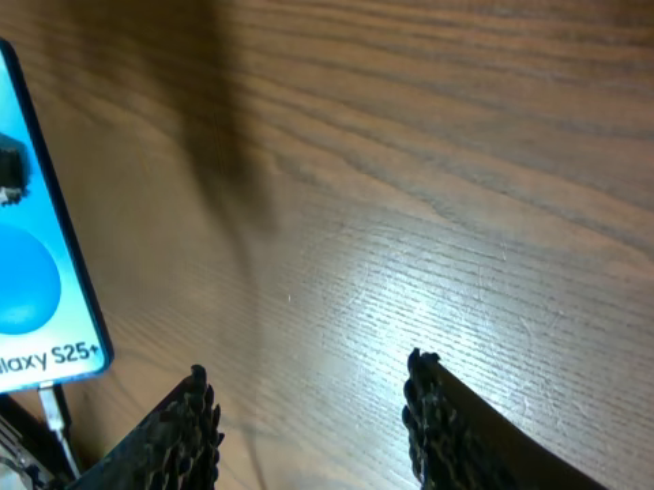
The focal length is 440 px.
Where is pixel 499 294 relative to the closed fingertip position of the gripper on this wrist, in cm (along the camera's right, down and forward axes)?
(8.6, -1.1, 11.6)

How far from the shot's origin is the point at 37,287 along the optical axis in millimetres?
193

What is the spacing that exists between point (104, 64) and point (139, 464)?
31.3 centimetres

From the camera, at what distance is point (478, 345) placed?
0.221 metres

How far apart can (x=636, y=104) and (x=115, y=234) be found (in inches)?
13.06

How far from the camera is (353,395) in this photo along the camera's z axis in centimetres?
26.6

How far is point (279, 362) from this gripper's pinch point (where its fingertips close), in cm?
19.9

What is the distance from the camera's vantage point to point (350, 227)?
23.9cm

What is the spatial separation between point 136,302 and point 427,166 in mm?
257

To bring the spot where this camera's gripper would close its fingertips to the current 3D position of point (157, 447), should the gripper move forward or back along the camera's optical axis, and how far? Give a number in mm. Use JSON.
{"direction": "back", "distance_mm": 30}

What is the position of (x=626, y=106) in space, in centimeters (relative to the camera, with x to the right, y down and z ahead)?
(11.1, -5.2, 17.1)

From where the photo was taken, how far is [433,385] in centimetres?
8.1

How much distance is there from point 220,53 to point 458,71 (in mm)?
135

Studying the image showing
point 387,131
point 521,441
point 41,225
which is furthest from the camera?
point 387,131

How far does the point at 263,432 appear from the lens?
1.028 feet

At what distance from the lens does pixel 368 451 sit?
0.271 metres

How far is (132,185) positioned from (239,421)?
19.0 centimetres

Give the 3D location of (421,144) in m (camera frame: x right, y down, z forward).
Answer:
(0.044, -0.047, 0.210)

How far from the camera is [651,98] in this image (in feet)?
0.549

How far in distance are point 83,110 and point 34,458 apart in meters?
0.396

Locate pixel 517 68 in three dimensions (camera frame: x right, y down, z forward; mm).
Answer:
(77, -72, 184)

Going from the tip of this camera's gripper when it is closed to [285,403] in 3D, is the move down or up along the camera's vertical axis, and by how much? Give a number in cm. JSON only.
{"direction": "down", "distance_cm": 7.2}

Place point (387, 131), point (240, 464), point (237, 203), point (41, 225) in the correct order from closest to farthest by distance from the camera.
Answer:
point (41, 225) < point (387, 131) < point (237, 203) < point (240, 464)

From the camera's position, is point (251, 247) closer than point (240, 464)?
Yes

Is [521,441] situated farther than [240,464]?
No

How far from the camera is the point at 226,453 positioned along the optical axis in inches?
13.39
